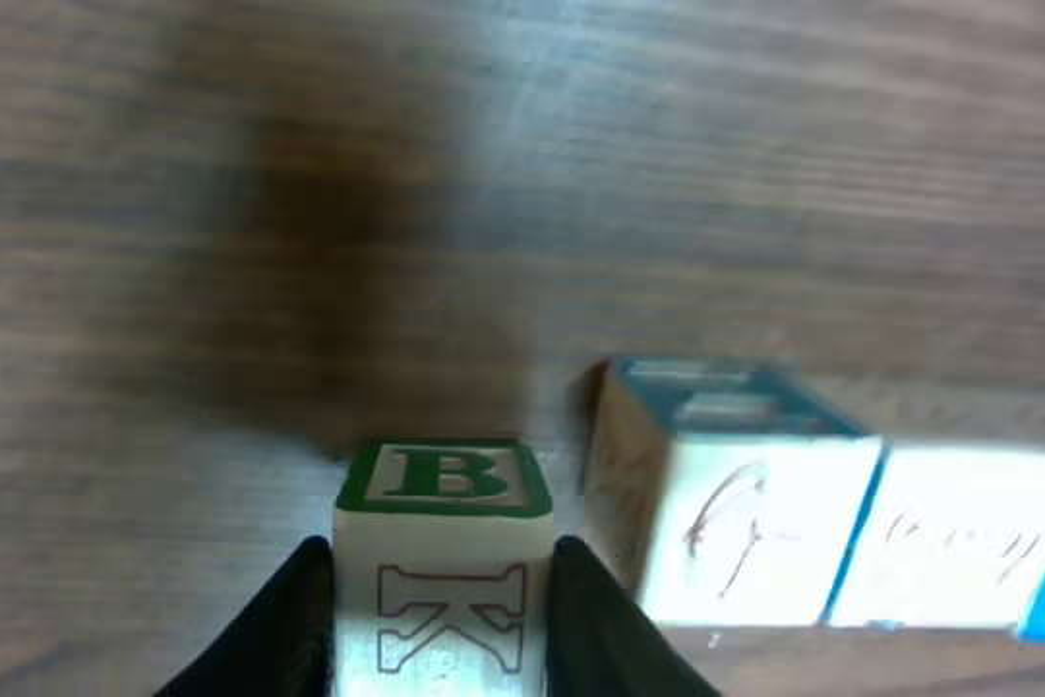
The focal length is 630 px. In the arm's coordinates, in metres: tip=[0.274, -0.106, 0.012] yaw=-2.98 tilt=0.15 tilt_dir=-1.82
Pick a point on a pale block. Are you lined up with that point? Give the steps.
Pale block: at (444, 562)
Spot straight below the gripper: (426, 572)
Error right in the picture ~ 0.002 m
Error up in the picture ~ 0.010 m
Picture right, in the arm's axes = (cos(yaw), sin(yaw)) = (cos(-2.98), sin(-2.98)) = (-0.987, -0.161)
Picture up, in the arm's axes = (-sin(yaw), cos(yaw)) = (0.161, -0.987)
Move = error right * picture right + error up * picture up = 0.002 * (-0.987, -0.161) + 0.010 * (0.161, -0.987) = (0.000, -0.010) m
Goal = tip + move = (0.274, -0.106) + (0.000, -0.010) = (0.274, -0.116) m
Length of the move = sqrt(0.000**2 + (-0.010)**2) = 0.010 m
Lined up (within 0.02 m)? 0.010 < 0.02, so yes
